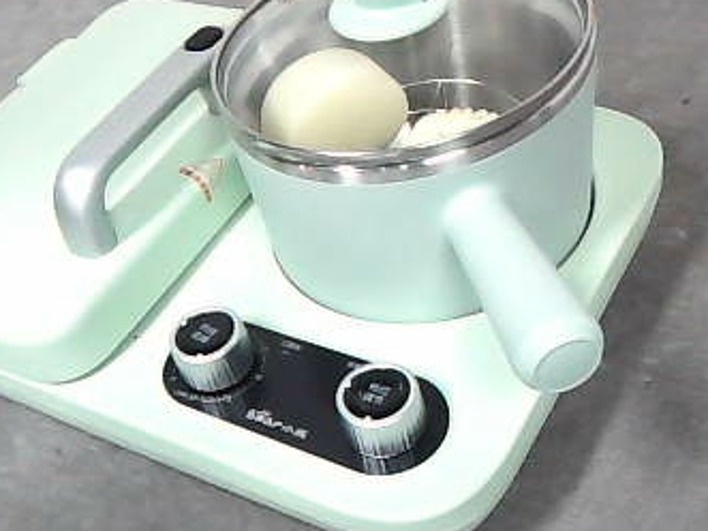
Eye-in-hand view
What is the distance between the camera and the smooth bun at [332, 101] in cm? -> Around 42.9 centimetres.
Estimate depth: point [621, 108]. [cm] -> Approximately 58.4 centimetres.
How far is it from the smooth bun at [332, 101] over to point [182, 315] in cm? -> 11.9 centimetres or so.
